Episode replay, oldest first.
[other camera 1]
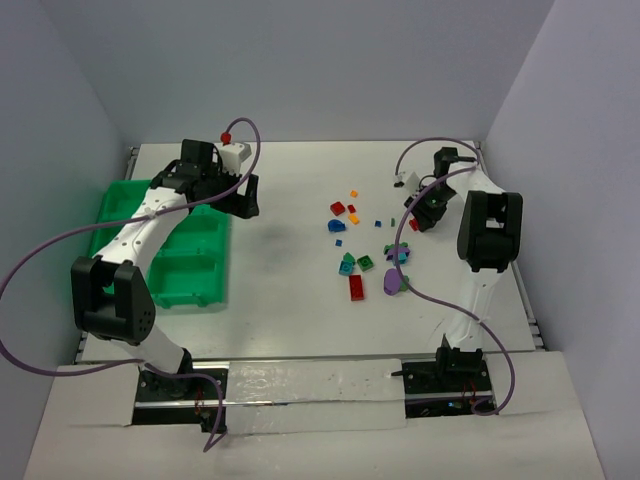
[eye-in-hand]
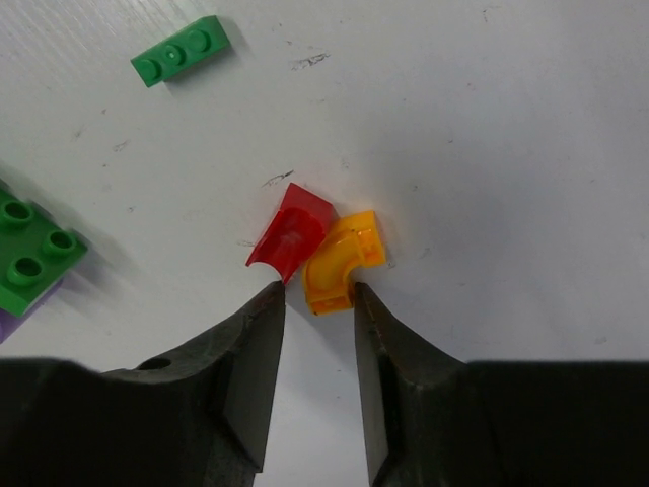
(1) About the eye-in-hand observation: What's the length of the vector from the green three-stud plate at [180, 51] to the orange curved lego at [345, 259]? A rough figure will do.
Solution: Around 8cm.
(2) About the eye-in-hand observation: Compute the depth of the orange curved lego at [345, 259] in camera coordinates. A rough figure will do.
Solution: About 13cm.
